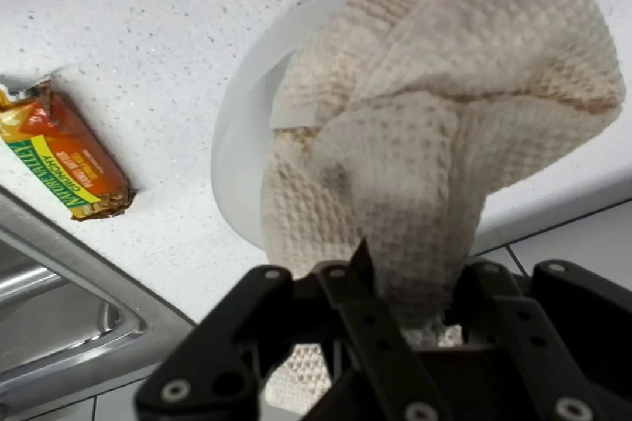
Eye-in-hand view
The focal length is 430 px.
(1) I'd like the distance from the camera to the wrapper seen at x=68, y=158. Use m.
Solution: approx. 0.262m
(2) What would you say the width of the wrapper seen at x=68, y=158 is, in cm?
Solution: approx. 4.3cm
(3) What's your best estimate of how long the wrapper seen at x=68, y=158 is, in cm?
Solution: approx. 10.8cm
